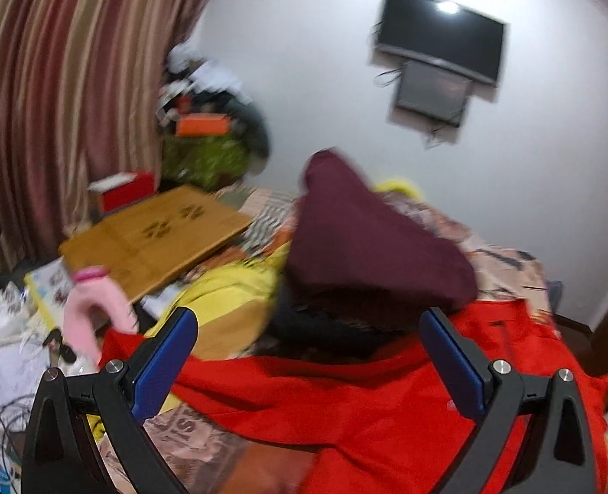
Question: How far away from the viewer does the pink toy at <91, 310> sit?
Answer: 383 mm.

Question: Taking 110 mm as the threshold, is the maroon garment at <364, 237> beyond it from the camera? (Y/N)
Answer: Y.

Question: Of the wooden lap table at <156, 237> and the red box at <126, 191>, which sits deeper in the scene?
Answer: The red box.

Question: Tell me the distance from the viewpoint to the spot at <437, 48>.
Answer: 969 mm.

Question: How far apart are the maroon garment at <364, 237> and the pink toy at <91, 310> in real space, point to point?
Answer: 507 mm.

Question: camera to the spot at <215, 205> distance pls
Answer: 802 mm.

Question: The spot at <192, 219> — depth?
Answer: 706 mm.

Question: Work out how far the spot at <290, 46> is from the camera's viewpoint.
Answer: 1299 mm.

